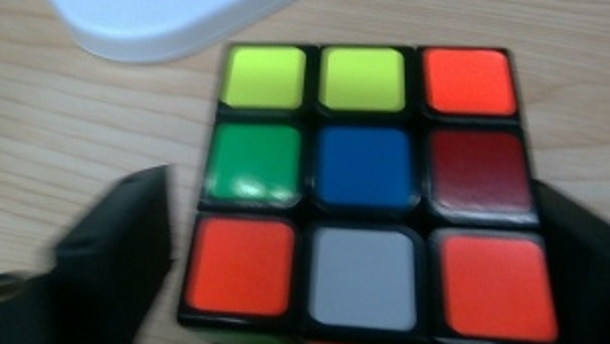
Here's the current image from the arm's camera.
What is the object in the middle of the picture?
A puzzle cube
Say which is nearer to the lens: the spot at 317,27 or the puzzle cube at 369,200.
puzzle cube at 369,200
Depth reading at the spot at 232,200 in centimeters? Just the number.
6.9
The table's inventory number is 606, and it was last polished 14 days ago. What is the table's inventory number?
606
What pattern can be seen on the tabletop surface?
Light wood grain
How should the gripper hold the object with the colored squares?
Grip it evenly on two opposite sides, without twisting its layers.
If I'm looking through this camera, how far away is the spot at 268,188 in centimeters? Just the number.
7.0
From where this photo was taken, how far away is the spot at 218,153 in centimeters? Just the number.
7.4
